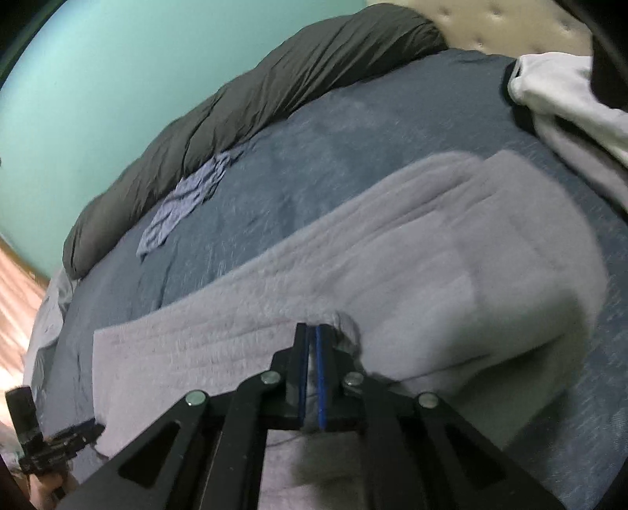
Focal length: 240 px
In this image, the depth of the point at [269, 266] is roughly 178 millimeters.
Along the camera's viewing axis, the point at [323, 264] is 156 millimeters out.
The point at [291, 388] sits 77 millimeters from the camera.
